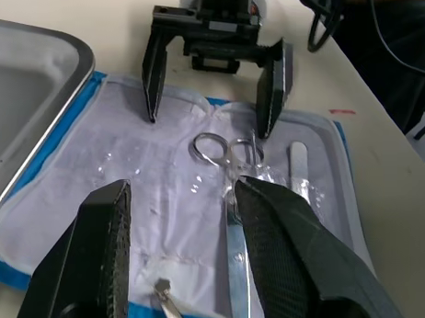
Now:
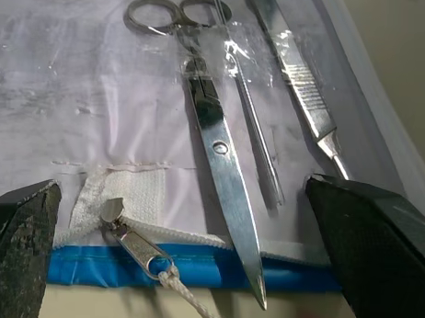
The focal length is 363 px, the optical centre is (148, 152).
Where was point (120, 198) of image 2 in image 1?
[168, 279]
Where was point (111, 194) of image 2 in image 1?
[162, 274]
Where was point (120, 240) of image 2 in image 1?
[163, 306]
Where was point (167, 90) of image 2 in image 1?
[210, 208]
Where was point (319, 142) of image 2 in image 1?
hidden
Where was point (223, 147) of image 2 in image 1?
[240, 256]
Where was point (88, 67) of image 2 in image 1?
[160, 180]
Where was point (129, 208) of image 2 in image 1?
[171, 285]
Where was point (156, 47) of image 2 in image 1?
[209, 174]
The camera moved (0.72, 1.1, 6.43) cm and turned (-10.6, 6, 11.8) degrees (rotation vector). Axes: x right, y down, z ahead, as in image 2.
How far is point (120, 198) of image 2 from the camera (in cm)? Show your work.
In image 1: (168, 279)
Lens distortion: small
Without the rotation = (168, 279) rotated by (10.6, -6, -11.8) degrees = (148, 205)
Parallax in x = 148 - 120 = 28 px
Pixels from centre = 148 - 148 = 0 px
Depth = (focal length * move right - pixels from centre * move ahead) / parallax = (363 * 0.72 - 0 * 6.43) / 28 = (261.36 - 0) / 28 = 261.36 / 28 = 9.3 cm
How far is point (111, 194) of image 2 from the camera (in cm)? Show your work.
In image 1: (162, 274)
Lens distortion: small
Without the rotation = (162, 274) rotated by (10.6, -6, -11.8) degrees = (141, 202)
Parallax in x = 141 - 111 = 30 px
Pixels from centre = 141 - 148 = -7 px
Depth = (focal length * move right - pixels from centre * move ahead) / parallax = (363 * 0.72 - (-7) * 6.43) / 30 = (261.36 - (-45.01)) / 30 = 306.37 / 30 = 10.2 cm
